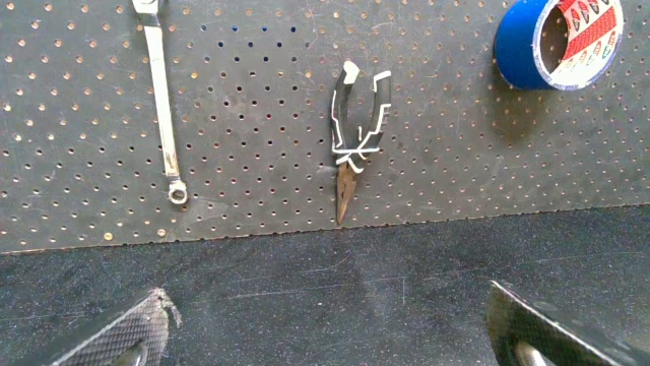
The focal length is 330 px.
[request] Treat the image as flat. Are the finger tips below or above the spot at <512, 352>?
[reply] above
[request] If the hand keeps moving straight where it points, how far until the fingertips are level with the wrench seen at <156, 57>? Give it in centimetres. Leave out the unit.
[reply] 21.7
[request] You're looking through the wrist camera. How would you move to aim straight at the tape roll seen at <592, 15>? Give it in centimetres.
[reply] 23.2 to the right, 7.8 up
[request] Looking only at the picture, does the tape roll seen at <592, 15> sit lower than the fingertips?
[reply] no
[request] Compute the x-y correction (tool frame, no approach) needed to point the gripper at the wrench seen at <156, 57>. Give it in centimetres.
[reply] 15.2 to the left, 4.6 up
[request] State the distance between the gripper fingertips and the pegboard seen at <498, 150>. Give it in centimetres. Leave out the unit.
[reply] 35.4
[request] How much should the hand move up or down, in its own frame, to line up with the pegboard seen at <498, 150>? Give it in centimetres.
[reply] 6.0 down
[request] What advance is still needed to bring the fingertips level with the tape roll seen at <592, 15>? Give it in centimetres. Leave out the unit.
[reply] 28.0
